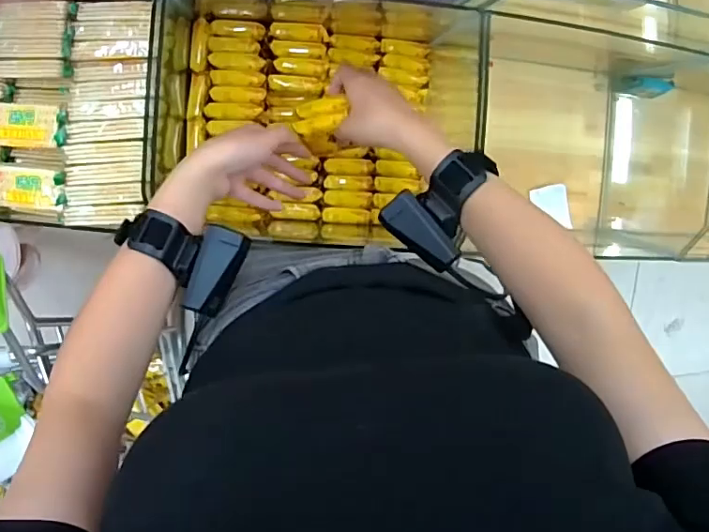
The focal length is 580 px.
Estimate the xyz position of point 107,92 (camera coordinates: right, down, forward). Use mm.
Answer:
(-237, -163, 500)

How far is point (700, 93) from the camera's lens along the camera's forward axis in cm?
78.4

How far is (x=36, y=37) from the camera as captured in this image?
0.47m

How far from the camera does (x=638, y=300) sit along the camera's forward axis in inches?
55.77

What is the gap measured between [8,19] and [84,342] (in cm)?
35.7

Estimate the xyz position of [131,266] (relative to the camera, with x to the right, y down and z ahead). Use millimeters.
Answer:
(-157, 3, 389)

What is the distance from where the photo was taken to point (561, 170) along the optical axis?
0.78 meters

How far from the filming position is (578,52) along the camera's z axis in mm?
734

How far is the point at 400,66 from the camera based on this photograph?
2.153 ft

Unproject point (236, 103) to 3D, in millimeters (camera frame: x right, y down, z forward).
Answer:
(-128, -177, 603)

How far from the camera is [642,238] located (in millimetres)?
789

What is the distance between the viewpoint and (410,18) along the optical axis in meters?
0.66

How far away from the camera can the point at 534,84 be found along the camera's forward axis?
74.5 cm
